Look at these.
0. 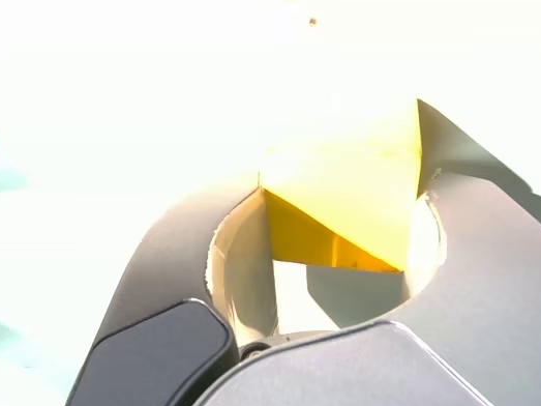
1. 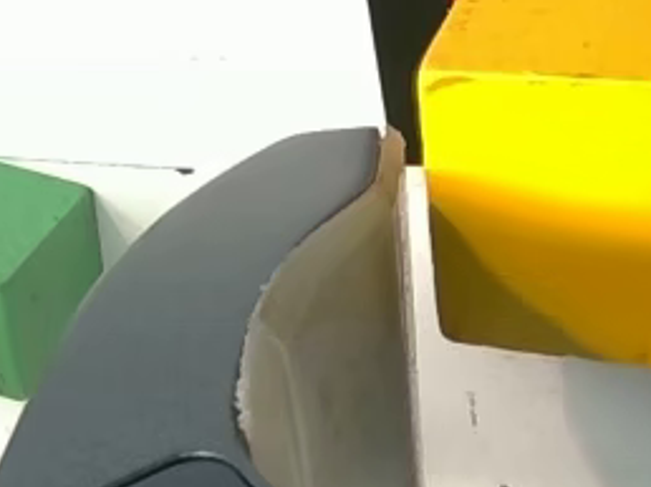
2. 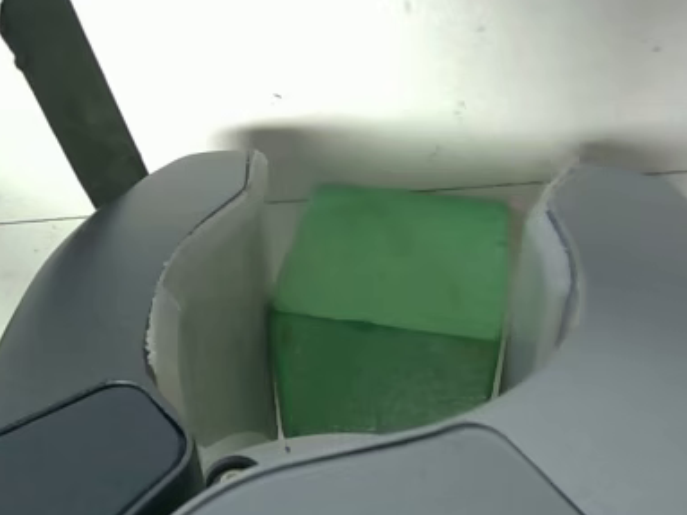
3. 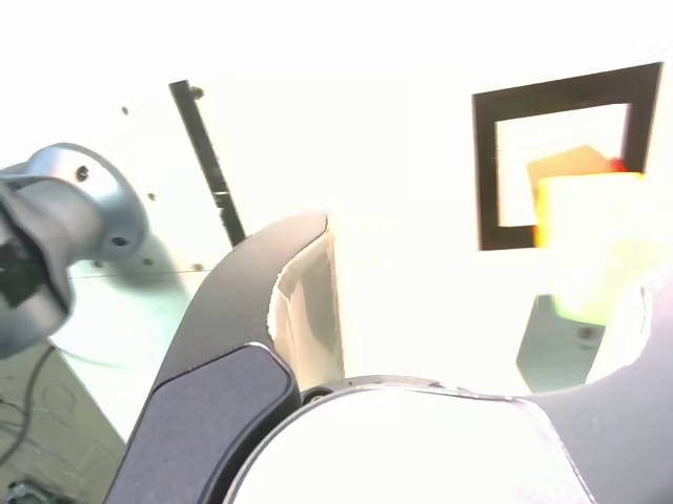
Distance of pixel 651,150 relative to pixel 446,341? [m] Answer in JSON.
{"estimate_m": 0.190}
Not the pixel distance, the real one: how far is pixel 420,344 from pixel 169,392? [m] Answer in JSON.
{"estimate_m": 0.298}
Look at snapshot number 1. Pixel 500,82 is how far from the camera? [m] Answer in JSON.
{"estimate_m": 0.100}
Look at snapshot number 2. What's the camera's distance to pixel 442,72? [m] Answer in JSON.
{"estimate_m": 0.131}
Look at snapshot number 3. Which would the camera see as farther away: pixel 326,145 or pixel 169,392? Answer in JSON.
{"estimate": "pixel 326,145"}
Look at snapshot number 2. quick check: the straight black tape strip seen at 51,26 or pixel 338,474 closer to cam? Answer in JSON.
{"estimate": "pixel 338,474"}
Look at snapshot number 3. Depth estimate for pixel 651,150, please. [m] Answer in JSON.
{"estimate_m": 0.229}
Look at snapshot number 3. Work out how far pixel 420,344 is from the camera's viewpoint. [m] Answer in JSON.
{"estimate_m": 0.345}
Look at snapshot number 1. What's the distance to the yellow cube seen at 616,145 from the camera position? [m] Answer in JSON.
{"estimate_m": 0.099}
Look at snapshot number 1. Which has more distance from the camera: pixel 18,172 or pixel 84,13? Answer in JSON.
{"estimate": "pixel 18,172"}
